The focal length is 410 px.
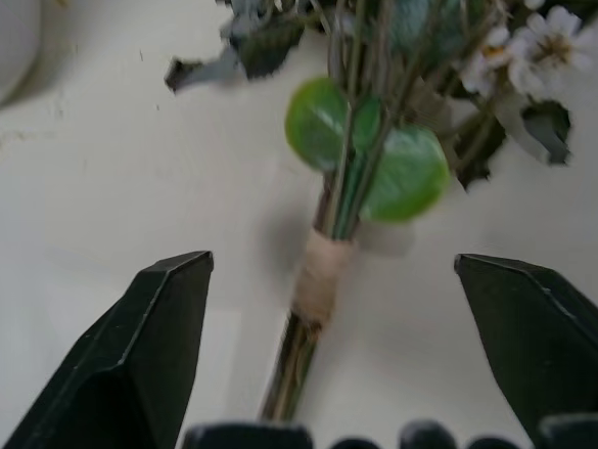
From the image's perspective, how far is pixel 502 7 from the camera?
0.349ft

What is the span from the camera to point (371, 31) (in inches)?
4.00

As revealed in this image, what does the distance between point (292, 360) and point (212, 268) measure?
40 mm

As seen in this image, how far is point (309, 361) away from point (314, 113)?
74 mm

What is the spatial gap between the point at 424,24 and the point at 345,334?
92 mm

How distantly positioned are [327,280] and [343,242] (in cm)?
1.2

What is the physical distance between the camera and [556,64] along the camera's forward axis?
11.4cm

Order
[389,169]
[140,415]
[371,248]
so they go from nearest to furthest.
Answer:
[140,415], [389,169], [371,248]

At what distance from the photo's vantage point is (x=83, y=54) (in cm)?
15.4

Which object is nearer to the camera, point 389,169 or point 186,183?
point 389,169

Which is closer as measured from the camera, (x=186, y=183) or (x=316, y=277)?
(x=316, y=277)

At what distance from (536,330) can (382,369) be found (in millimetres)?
63

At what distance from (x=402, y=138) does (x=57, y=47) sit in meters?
0.138

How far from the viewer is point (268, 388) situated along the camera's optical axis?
0.428 feet

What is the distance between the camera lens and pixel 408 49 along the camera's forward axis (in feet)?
0.331

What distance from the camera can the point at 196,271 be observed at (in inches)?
3.63

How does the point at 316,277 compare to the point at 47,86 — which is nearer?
the point at 316,277

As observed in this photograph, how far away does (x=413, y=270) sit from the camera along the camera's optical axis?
0.128m

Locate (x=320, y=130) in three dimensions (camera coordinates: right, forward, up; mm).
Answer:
(6, 105, 24)

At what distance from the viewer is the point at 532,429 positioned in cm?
7.5

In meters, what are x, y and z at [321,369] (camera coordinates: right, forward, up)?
(0.007, 0.130, -0.047)

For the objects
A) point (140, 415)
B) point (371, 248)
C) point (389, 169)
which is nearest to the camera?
point (140, 415)

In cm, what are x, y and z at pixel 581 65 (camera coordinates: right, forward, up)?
(9.2, 13.0, 5.2)
